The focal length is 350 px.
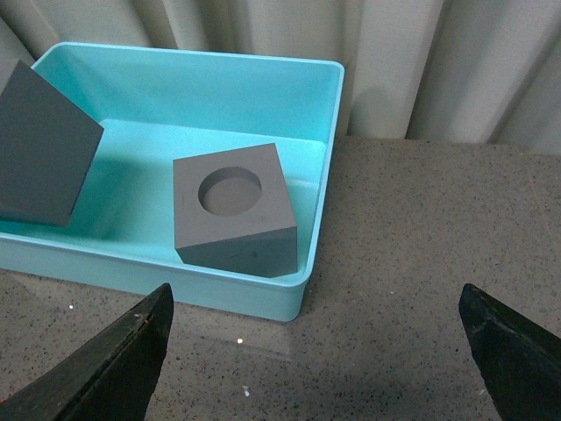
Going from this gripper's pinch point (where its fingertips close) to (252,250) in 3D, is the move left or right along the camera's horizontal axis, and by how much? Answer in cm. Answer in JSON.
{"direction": "left", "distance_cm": 3.0}

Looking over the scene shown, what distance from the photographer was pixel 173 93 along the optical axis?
400mm

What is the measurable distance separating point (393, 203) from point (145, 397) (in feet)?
1.048

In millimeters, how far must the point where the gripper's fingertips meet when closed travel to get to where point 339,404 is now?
200

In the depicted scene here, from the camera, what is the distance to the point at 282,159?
40.2 cm

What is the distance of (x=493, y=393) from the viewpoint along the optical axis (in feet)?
0.285

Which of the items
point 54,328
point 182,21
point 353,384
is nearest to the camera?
point 353,384

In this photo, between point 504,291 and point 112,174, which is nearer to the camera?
point 504,291

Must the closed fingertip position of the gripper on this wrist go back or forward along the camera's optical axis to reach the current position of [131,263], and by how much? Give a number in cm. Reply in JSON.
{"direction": "forward", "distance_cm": 12.6}

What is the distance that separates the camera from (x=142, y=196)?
0.377m

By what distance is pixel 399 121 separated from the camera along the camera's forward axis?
405 mm

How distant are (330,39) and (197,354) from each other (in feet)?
1.093

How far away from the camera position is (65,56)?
15.11 inches

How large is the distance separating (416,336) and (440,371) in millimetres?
30

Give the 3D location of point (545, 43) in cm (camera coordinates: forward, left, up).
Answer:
(31.7, -24.2, 15.7)

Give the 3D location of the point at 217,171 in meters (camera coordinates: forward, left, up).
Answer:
(0.288, 0.052, 0.036)

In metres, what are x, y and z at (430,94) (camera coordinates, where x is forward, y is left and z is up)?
(0.406, -0.175, 0.141)

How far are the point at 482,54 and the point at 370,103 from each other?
0.117 meters

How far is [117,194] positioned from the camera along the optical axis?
1.248 feet

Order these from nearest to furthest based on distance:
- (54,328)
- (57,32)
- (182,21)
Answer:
(54,328)
(182,21)
(57,32)

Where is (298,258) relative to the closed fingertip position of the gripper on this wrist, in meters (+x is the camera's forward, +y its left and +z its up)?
(0.221, -0.008, -0.017)

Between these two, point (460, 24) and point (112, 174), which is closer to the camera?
point (460, 24)

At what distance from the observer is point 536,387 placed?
2.91 inches

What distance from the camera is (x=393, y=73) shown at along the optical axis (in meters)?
0.355

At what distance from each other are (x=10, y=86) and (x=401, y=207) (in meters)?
0.351

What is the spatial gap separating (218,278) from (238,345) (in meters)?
0.097

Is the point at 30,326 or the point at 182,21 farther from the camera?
the point at 182,21
